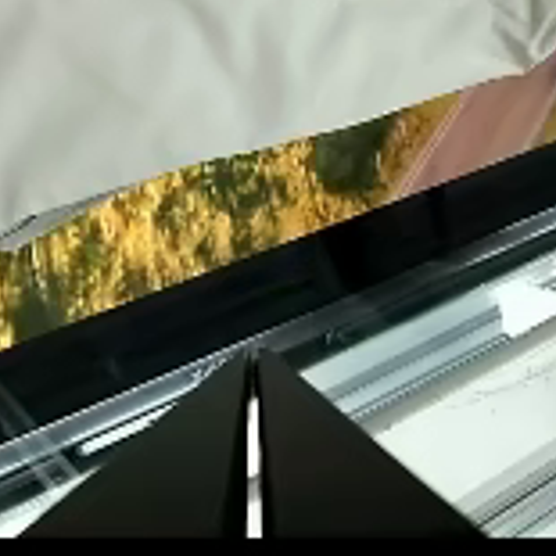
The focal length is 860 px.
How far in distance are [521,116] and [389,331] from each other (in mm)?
137

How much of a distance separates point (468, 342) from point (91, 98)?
0.250 metres

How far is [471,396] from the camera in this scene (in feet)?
1.538

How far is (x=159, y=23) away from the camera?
12.67 inches

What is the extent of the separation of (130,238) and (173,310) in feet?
0.127

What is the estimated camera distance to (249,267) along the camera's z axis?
38.6cm

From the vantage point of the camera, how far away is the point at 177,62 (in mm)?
329

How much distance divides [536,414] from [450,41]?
0.219m

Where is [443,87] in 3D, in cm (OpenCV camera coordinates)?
(7.8, -9.0, 41.1)

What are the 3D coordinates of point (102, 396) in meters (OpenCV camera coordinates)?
(-0.073, 0.049, 0.356)

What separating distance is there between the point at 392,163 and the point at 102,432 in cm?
18.5

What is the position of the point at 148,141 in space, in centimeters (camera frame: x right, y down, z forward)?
(-5.0, -5.3, 33.0)

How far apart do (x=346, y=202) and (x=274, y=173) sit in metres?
0.043

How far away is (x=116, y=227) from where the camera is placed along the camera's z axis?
34.5 centimetres

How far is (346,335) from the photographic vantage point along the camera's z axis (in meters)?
0.423

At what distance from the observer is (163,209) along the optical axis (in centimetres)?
35.5

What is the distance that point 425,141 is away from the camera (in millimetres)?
427

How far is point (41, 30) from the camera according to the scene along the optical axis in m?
0.297
